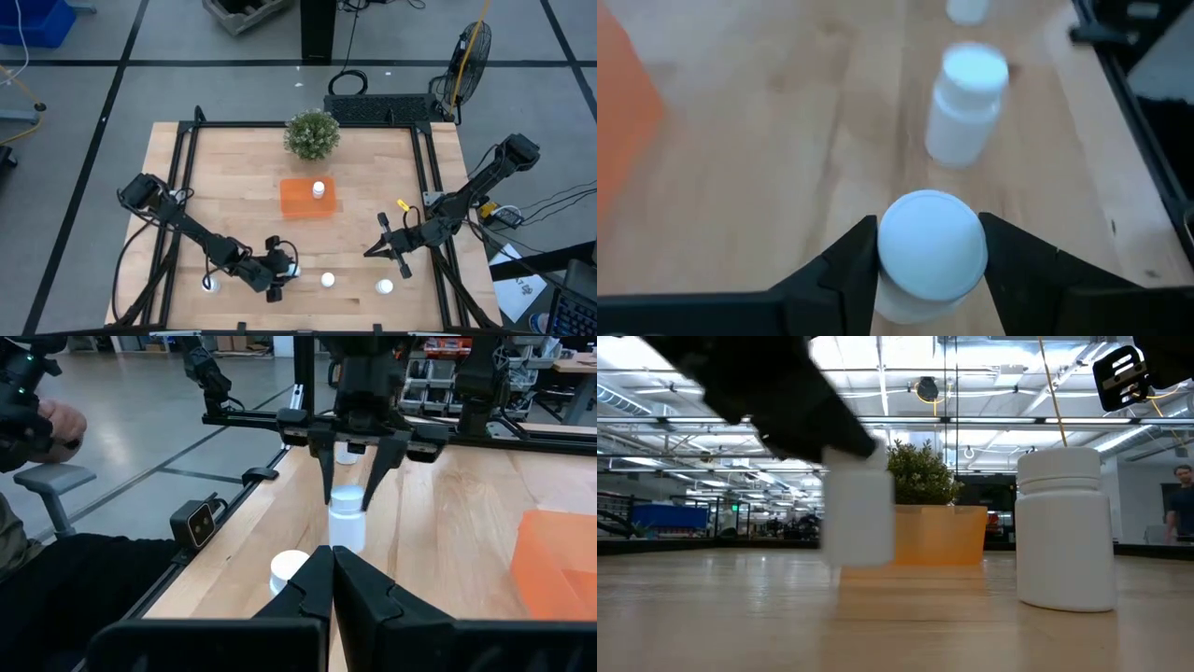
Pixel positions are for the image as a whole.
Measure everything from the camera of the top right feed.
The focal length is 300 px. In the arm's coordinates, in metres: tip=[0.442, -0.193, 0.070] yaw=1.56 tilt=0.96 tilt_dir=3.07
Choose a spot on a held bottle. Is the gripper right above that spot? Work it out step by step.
Held bottle: at (930, 245)
Spot straight below the gripper: (926, 223)
Offset right in the image ≈ -0.001 m
Offset up in the image ≈ -0.011 m
Image right, in the arm's axes = (cos(yaw), sin(yaw)) = (cos(1.56), sin(1.56)) = (0.011, 1.000)
Image up, in the arm's axes = (-sin(yaw), cos(yaw)) = (-1.000, 0.011)
Move = offset right · image right + offset up · image up = -0.001 · (0.011, 1.000) + (-0.011) · (-1.000, 0.011) = (0.011, -0.001) m
Target = tip + move = (0.442, -0.193) + (0.011, -0.001) = (0.453, -0.194) m
Distance to move = √(0.011² + (-0.001)²) = 0.011 m
Lined up (within 0.02 m)? 0.011 < 0.02, so yes
